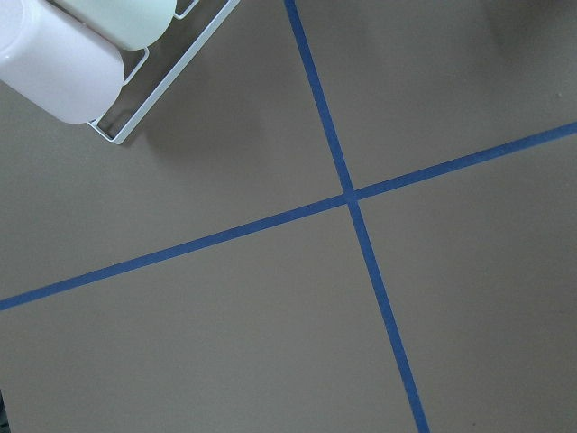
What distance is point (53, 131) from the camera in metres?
0.440

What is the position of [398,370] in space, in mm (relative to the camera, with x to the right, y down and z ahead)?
(104, 143, 396)

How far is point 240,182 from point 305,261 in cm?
10.1

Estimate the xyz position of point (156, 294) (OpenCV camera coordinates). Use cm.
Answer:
(-13.4, 7.6, 42.3)

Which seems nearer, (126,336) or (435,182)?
(435,182)

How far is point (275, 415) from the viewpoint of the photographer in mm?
407

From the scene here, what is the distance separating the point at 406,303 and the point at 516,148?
177mm

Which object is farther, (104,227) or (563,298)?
(104,227)

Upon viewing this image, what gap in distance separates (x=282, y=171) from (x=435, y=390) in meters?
0.252

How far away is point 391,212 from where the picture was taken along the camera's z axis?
401 mm

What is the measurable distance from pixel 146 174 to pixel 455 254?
0.313 metres

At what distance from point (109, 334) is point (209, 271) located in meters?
0.123

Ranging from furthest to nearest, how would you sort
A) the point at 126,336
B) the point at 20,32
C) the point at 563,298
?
the point at 126,336, the point at 563,298, the point at 20,32

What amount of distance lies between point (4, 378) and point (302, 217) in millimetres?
356

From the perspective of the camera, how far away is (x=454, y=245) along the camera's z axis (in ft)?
1.291

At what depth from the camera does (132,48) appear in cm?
34.4

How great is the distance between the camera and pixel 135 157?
0.429 meters

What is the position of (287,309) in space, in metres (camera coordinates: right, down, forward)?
(-0.002, 0.089, 0.409)

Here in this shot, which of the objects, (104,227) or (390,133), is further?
(104,227)

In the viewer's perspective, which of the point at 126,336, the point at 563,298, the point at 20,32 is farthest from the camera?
the point at 126,336

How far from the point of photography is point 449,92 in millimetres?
397

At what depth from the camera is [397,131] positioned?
1.318ft

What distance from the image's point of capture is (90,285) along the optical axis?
43.1cm
